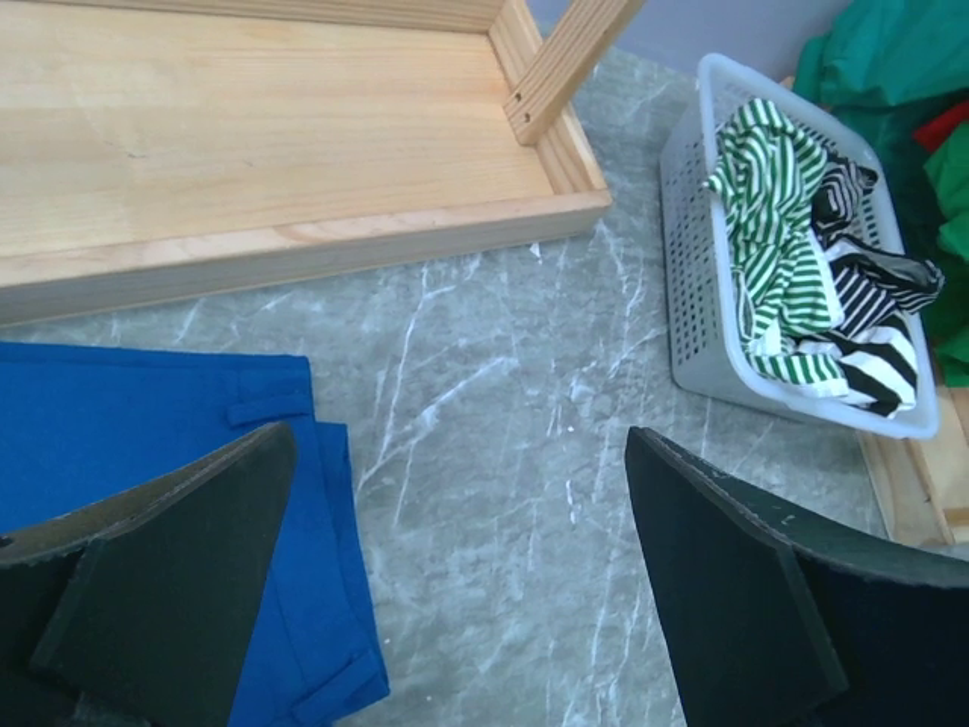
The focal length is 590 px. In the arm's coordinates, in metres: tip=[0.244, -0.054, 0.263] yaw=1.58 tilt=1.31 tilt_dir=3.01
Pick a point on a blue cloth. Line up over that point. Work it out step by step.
Blue cloth: at (96, 420)
Spot straight below the gripper: (294, 532)
Error right in the picture ~ -0.110 m
Error up in the picture ~ 0.049 m
Picture right, in the arm's axes = (cos(yaw), sin(yaw)) = (cos(1.58), sin(1.58)) = (-0.009, 1.000)
Picture up, in the arm's axes = (-sin(yaw), cos(yaw)) = (-1.000, -0.009)
Move = error right * picture right + error up * picture up = -0.110 * (-0.009, 1.000) + 0.049 * (-1.000, -0.009) = (-0.048, -0.110) m
Goal = tip + move = (0.244, -0.054) + (-0.048, -0.110) = (0.196, -0.164) m
Length of the move = sqrt((-0.048)**2 + (-0.110)**2) = 0.120 m
Lined up already (within 0.02 m)? 0.120 >= 0.02, so no
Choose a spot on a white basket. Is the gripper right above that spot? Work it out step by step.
White basket: at (712, 367)
Spot straight below the gripper: (294, 532)
Error right in the picture ~ 0.308 m
Error up in the picture ~ 0.146 m
Picture right, in the arm's axes = (cos(yaw), sin(yaw)) = (cos(1.58), sin(1.58)) = (-0.009, 1.000)
Picture up, in the arm's axes = (-sin(yaw), cos(yaw)) = (-1.000, -0.009)
Move = error right * picture right + error up * picture up = 0.308 * (-0.009, 1.000) + 0.146 * (-1.000, -0.009) = (-0.149, 0.307) m
Goal = tip + move = (0.244, -0.054) + (-0.149, 0.307) = (0.095, 0.253) m
Length of the move = sqrt((-0.149)**2 + 0.307**2) = 0.341 m
Lined up (within 0.02 m)? 0.341 >= 0.02, so no
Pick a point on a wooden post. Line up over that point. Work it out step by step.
Wooden post: at (591, 23)
Spot straight below the gripper: (294, 532)
Error right in the picture ~ 0.149 m
Error up in the picture ~ 0.369 m
Picture right, in the arm's axes = (cos(yaw), sin(yaw)) = (cos(1.58), sin(1.58)) = (-0.009, 1.000)
Picture up, in the arm's axes = (-sin(yaw), cos(yaw)) = (-1.000, -0.009)
Move = error right * picture right + error up * picture up = 0.149 * (-0.009, 1.000) + 0.369 * (-1.000, -0.009) = (-0.370, 0.146) m
Goal = tip + move = (0.244, -0.054) + (-0.370, 0.146) = (-0.126, 0.092) m
Length of the move = sqrt((-0.370)**2 + 0.146**2) = 0.398 m
Lined up already (within 0.02 m)? 0.398 >= 0.02, so no
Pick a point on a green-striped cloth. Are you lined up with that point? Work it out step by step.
Green-striped cloth: at (768, 173)
Spot straight below the gripper: (294, 532)
Error right in the picture ~ 0.310 m
Error up in the picture ~ 0.283 m
Picture right, in the arm's axes = (cos(yaw), sin(yaw)) = (cos(1.58), sin(1.58)) = (-0.009, 1.000)
Picture up, in the arm's axes = (-sin(yaw), cos(yaw)) = (-1.000, -0.009)
Move = error right * picture right + error up * picture up = 0.310 * (-0.009, 1.000) + 0.283 * (-1.000, -0.009) = (-0.286, 0.307) m
Goal = tip + move = (0.244, -0.054) + (-0.286, 0.307) = (-0.042, 0.253) m
Length of the move = sqrt((-0.286)**2 + 0.307**2) = 0.420 m
Lined up (within 0.02 m)? 0.420 >= 0.02, so no
